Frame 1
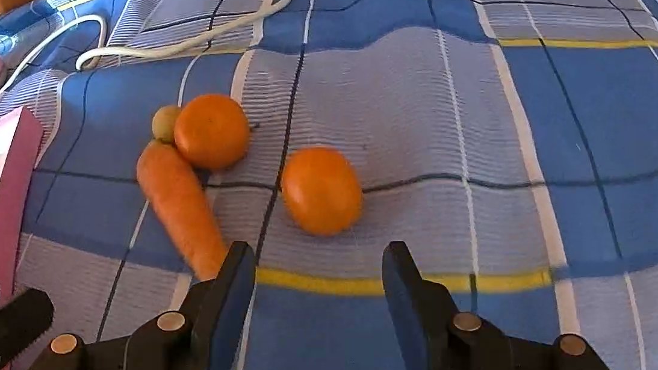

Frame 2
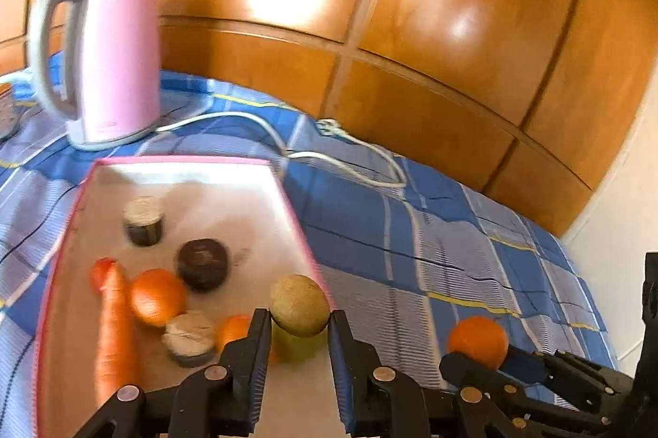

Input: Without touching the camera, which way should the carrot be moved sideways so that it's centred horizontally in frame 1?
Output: right
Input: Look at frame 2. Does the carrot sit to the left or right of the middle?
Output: left
